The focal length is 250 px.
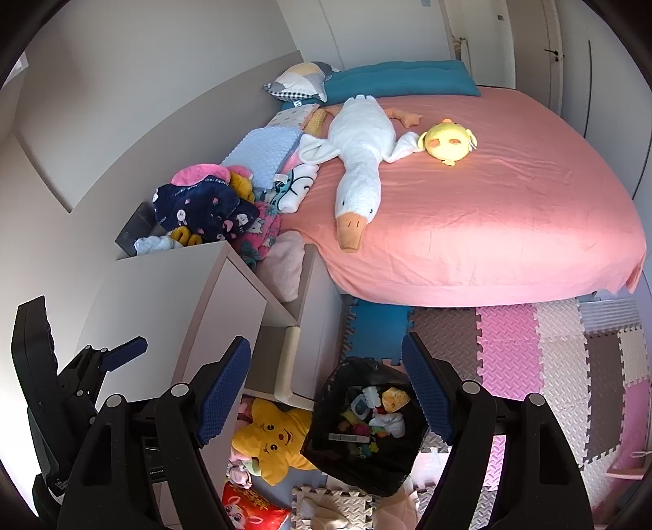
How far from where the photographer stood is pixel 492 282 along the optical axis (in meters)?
0.738

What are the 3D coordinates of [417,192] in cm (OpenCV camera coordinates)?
(29.4, -26.0, 73.6)

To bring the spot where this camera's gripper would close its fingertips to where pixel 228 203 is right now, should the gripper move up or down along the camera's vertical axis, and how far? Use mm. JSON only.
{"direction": "up", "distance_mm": 222}

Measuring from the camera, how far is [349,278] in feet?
2.867

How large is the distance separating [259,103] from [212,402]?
1.690 meters

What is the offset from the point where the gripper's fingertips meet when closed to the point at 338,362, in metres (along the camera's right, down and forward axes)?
(0.049, 0.325, 0.851)

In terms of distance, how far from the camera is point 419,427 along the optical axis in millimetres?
672

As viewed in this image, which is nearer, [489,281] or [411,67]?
[489,281]

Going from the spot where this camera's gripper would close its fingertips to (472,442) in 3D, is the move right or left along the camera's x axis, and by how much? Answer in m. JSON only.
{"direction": "right", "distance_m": 0.041}

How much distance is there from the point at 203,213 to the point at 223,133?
70.6 cm

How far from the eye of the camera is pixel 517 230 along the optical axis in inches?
23.11

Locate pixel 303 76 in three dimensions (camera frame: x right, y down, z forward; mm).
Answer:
(-153, -1370, 1335)

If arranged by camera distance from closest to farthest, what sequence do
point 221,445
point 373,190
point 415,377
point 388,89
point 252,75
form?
1. point 415,377
2. point 221,445
3. point 373,190
4. point 252,75
5. point 388,89

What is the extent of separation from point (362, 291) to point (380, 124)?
657 mm

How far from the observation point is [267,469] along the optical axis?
0.679m

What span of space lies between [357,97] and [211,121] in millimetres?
708

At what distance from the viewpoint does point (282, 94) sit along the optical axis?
4.496ft

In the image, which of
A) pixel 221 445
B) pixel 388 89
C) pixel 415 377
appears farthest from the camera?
pixel 388 89

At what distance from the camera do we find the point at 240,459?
71.9 centimetres

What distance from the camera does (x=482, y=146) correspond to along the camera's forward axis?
0.791 metres

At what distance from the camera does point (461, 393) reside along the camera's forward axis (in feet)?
0.231

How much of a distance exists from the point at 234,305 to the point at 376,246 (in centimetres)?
47.3

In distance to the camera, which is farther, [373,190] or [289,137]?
[289,137]

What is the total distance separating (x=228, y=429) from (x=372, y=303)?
84.0 cm

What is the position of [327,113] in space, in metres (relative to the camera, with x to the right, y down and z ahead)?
(0.012, -1.012, 1.344)

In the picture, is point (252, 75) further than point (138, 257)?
Yes

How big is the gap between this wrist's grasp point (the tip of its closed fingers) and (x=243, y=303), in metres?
0.351
